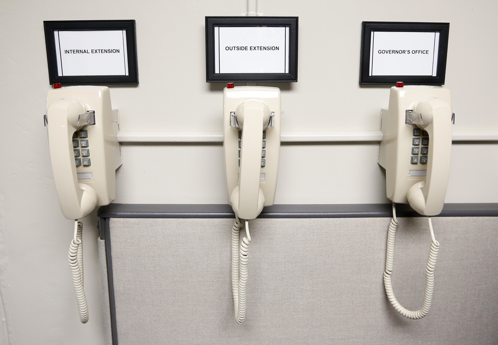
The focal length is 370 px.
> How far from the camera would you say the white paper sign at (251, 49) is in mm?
701 millimetres.
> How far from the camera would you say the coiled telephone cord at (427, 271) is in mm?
699 millimetres.
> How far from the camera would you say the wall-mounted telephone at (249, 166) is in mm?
597 millimetres.
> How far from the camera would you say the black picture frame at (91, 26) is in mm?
694 millimetres.
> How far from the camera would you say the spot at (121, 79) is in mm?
710 millimetres.
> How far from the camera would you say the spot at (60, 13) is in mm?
699 millimetres.
